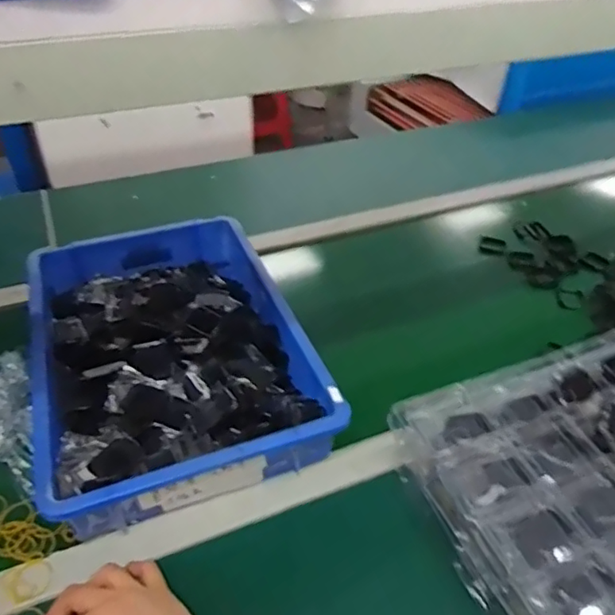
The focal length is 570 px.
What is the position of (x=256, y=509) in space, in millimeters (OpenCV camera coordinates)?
(-50, 199, 564)

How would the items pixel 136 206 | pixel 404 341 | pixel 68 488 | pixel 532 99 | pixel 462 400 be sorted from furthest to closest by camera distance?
pixel 532 99 → pixel 136 206 → pixel 404 341 → pixel 462 400 → pixel 68 488

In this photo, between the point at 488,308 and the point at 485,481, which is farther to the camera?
the point at 488,308

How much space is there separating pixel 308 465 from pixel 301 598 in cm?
14.4

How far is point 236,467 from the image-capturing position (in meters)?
0.56

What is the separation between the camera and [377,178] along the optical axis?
4.012 feet

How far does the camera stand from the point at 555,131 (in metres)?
1.44

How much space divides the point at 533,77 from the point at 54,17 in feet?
4.87

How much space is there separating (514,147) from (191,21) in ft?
4.12

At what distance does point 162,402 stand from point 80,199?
625 millimetres

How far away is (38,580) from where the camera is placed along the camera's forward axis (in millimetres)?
507

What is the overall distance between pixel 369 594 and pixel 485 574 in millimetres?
185

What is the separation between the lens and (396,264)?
904 mm

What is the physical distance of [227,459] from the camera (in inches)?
20.70

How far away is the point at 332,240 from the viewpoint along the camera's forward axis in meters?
0.97

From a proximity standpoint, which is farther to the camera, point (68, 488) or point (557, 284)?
point (557, 284)

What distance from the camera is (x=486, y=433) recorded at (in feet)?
1.77

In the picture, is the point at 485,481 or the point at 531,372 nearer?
the point at 485,481

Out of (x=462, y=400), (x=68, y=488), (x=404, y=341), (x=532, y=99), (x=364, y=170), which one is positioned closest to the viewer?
(x=68, y=488)

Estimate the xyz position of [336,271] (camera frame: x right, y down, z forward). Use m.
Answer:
(0.045, -0.056, 0.895)

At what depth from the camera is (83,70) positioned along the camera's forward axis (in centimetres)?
30.7

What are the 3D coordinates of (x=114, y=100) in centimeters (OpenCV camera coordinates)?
(-10.9, -11.7, 32.3)

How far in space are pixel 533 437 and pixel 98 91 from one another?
1.555ft
